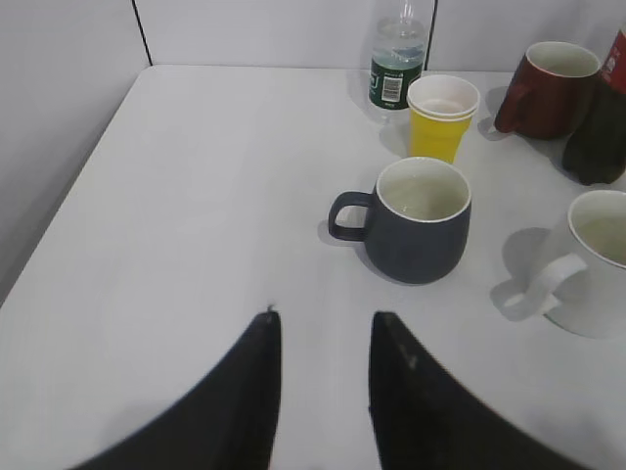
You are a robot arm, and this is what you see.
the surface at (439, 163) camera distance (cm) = 42.2
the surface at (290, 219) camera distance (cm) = 47.6
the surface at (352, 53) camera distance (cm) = 66.6
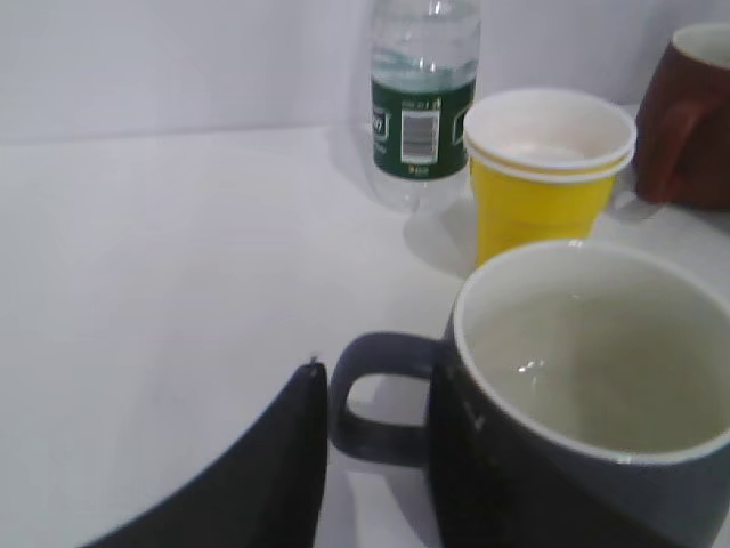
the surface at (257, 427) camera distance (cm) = 9.0
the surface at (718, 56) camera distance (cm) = 33.7
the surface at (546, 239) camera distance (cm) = 24.5
